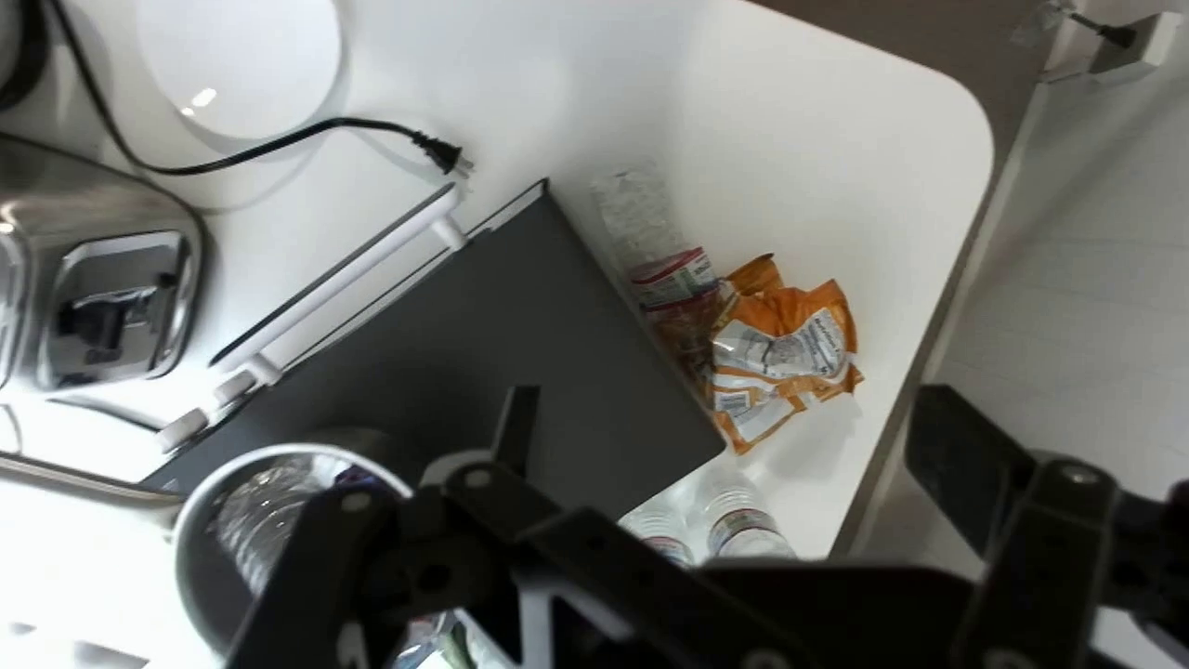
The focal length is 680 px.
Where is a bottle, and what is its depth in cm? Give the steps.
Location: (728, 512)
Edge pixels: (707, 534), (763, 503)
Apparent size = sqrt((763 - 707)**2 + (534 - 503)**2) = 64 px
Actual size ~ 5.5 cm
Distance from the camera = focal length * actual size / apparent size = 680 * 5.5 / 64 = 58.4 cm
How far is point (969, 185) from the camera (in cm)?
60.0
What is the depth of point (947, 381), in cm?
130.3
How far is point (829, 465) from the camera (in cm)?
65.0
